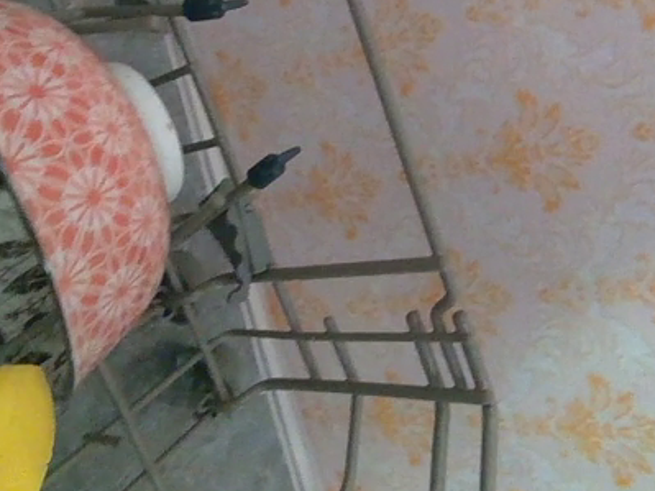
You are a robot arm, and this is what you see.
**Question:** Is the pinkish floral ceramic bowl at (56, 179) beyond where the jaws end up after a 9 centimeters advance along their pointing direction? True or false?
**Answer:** false

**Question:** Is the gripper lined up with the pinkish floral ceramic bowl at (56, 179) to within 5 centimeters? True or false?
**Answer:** false

